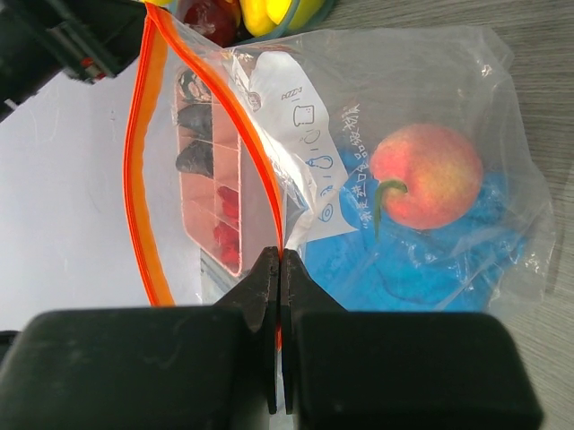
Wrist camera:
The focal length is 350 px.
Tell me which of the spot at pixel (40, 57) and the spot at pixel (22, 112) is more distant from the lens.
=> The spot at pixel (22, 112) is deeper.
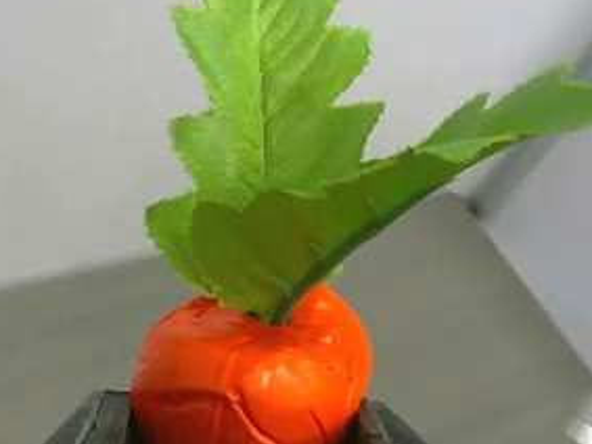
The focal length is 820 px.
Tell me which of the spot at pixel (93, 30) and the spot at pixel (310, 91) is more distant from the lens.
=> The spot at pixel (93, 30) is deeper.
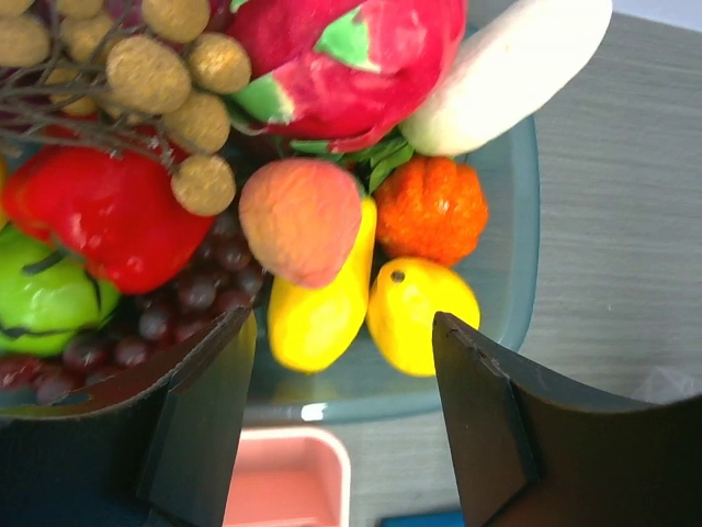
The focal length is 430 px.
Tell me which of the spot at pixel (185, 115) and the spot at pixel (641, 254) is more distant from the lens.
=> The spot at pixel (641, 254) is deeper.
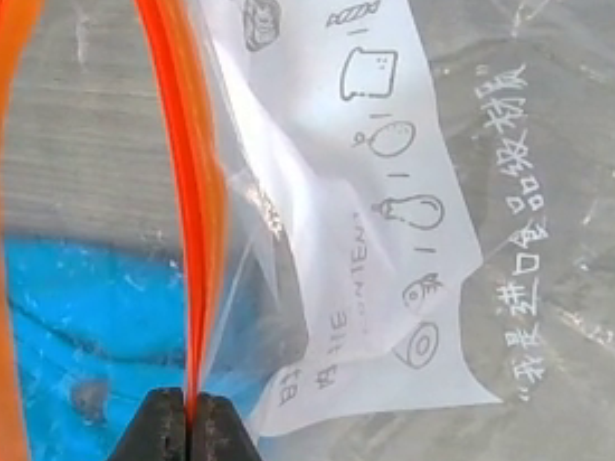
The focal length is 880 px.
Tell me which of the spot at pixel (396, 48) and the spot at pixel (119, 3) is more distant from the lens.
=> The spot at pixel (119, 3) is deeper.
